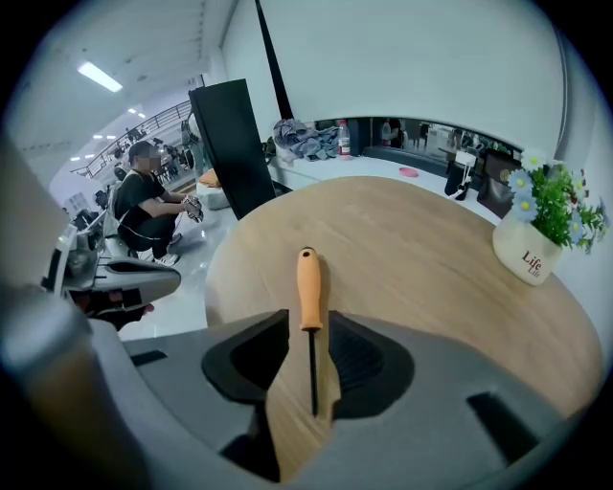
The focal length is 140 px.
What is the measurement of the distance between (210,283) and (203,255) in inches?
39.76

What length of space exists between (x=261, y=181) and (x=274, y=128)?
1.428 feet

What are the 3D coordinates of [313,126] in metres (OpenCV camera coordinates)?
(0.044, -0.891, 0.950)

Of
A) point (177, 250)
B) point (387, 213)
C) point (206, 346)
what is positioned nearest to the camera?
point (206, 346)

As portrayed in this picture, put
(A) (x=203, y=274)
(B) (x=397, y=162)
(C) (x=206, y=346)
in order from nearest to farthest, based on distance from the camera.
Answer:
(C) (x=206, y=346)
(B) (x=397, y=162)
(A) (x=203, y=274)

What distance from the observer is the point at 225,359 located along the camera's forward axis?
0.040m

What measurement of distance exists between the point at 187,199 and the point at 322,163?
1064mm

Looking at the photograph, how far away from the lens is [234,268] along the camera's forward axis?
0.662 ft

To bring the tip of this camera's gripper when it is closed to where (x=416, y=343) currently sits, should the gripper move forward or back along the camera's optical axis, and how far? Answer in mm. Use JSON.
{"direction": "back", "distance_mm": 52}

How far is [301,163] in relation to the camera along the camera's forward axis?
3.021 feet

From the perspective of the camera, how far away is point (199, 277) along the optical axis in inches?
31.54

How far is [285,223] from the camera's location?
26.5 centimetres

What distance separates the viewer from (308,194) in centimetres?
33.9

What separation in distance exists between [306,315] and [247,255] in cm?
14.0

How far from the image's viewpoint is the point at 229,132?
2.638 feet

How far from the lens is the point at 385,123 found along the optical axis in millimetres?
774

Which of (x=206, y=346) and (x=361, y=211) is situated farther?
(x=361, y=211)

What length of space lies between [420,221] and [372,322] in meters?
0.220

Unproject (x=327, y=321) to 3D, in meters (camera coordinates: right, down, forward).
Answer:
(0.019, 0.079, 0.131)

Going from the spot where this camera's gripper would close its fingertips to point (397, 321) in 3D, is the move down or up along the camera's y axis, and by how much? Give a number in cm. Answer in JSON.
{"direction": "down", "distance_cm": 2.5}

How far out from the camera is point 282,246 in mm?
221

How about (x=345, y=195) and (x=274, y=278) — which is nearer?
(x=274, y=278)

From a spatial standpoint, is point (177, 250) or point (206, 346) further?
point (177, 250)

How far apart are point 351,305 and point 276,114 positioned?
67.79 inches

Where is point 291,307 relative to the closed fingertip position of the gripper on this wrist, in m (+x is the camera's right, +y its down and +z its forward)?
(-0.011, 0.019, 0.041)

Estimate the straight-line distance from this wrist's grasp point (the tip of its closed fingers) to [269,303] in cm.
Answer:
6.3

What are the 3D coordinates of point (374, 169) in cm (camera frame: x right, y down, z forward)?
(31.5, -33.7, 60.5)
